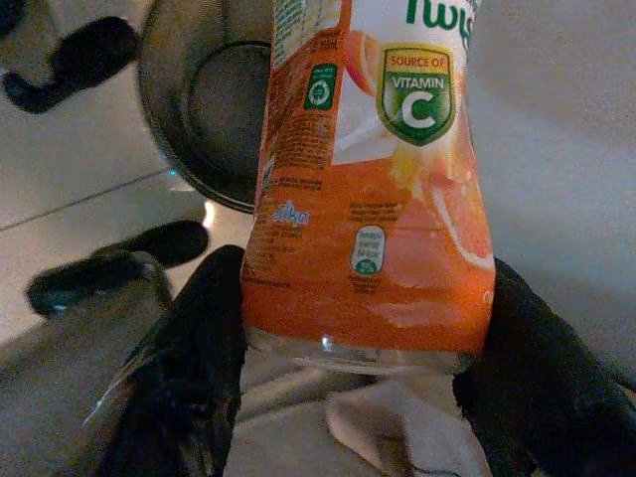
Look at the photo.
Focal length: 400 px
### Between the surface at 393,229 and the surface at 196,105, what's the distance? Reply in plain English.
Close to 0.498 m.

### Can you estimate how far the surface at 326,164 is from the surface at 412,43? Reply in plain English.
Looks like 0.028 m.

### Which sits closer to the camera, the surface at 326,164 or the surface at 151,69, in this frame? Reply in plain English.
The surface at 326,164 is closer.

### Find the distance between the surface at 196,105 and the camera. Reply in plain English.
Around 0.509 m.

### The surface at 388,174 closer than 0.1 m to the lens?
Yep

